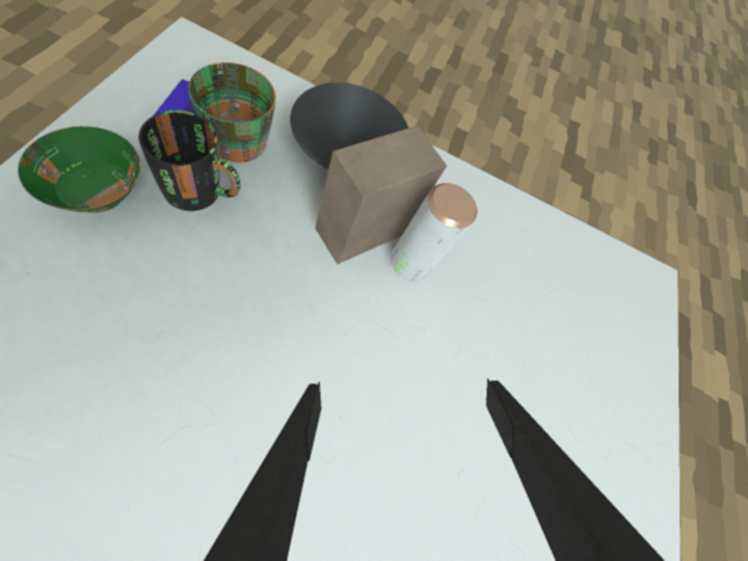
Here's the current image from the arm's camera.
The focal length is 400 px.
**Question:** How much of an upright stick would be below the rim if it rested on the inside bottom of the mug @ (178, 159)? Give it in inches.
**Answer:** 3 inches

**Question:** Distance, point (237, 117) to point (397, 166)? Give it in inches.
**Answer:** 11 inches

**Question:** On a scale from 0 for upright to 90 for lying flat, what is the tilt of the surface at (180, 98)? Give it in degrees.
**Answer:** 90°

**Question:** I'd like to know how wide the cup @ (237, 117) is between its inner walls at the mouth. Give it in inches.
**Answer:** 4 inches

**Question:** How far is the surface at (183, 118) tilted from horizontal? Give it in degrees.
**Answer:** 89°

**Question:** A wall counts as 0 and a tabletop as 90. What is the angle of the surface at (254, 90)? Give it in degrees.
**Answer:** 7°

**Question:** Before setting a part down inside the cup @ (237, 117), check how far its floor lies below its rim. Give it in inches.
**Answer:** 3 inches

